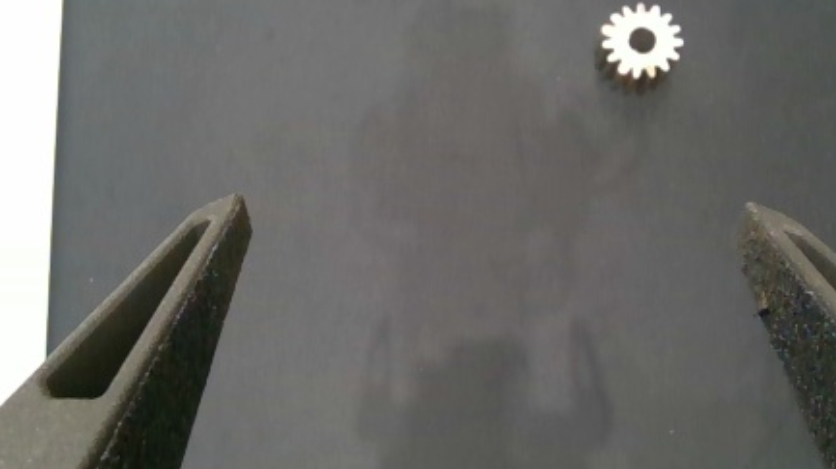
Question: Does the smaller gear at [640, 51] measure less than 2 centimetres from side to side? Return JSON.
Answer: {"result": false}

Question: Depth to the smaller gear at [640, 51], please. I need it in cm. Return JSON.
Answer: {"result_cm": 34.5}

